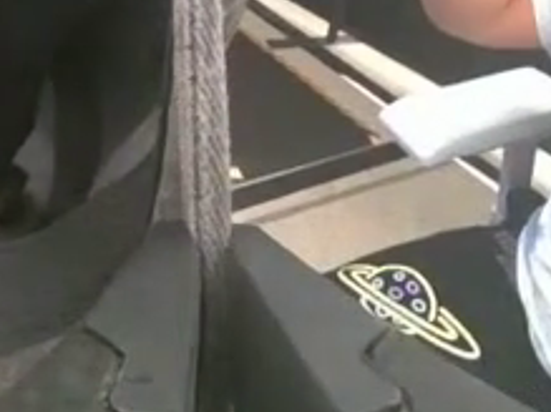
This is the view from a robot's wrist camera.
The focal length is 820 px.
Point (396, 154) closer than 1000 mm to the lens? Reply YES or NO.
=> NO
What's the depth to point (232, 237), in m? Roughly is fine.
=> 0.10 m
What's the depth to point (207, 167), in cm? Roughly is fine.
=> 11 cm
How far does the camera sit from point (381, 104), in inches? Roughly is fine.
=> 96 in
